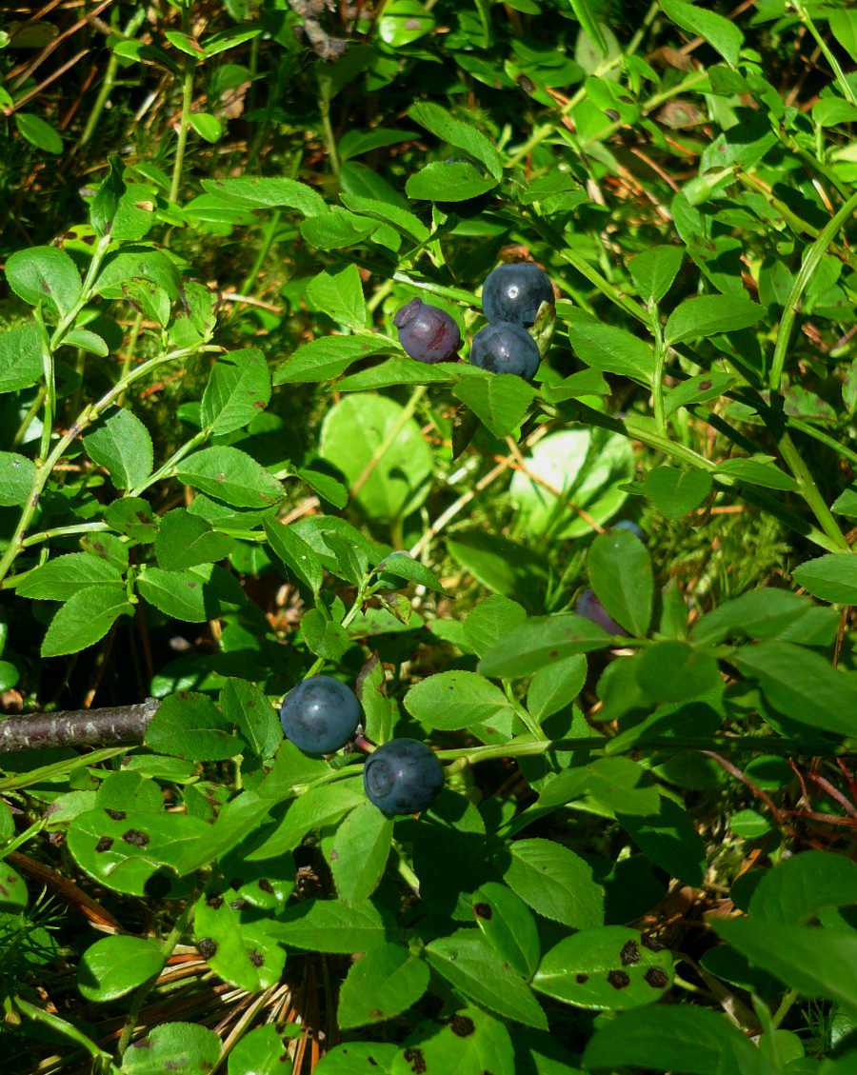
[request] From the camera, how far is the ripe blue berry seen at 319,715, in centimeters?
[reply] Somewhere near 12.6 centimeters.
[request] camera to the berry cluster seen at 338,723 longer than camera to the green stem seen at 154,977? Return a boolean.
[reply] false
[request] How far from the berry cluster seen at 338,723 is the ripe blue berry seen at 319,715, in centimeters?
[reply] Best guess: 0.2 centimeters.
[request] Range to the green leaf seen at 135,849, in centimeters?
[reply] 13.4 centimeters or so.
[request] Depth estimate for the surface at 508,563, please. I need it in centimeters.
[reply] Around 17.8 centimeters.
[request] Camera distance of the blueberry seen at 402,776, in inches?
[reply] It's roughly 4.7 inches from the lens.
